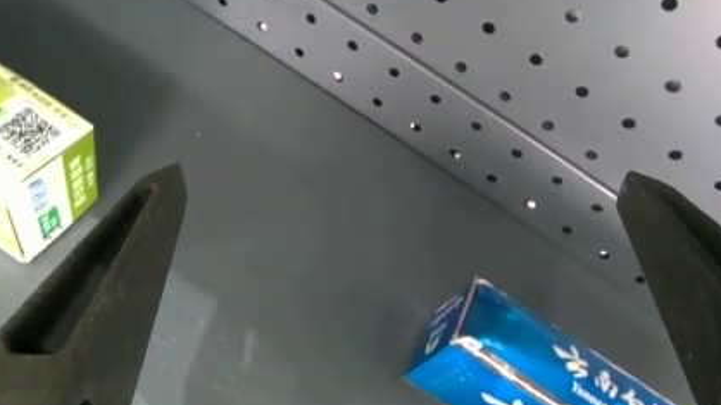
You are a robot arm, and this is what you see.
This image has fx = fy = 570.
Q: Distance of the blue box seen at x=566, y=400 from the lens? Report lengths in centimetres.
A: Maybe 20.6 centimetres.
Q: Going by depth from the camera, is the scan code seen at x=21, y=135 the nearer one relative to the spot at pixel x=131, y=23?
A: Yep.
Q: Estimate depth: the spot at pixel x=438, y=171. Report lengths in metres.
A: It's 0.312 metres away.
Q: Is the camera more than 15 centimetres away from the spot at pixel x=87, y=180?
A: Yep.
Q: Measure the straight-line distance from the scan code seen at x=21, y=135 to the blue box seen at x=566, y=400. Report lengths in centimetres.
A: roughly 21.2 centimetres
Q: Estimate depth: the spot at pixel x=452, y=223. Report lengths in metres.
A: Its depth is about 0.298 metres.
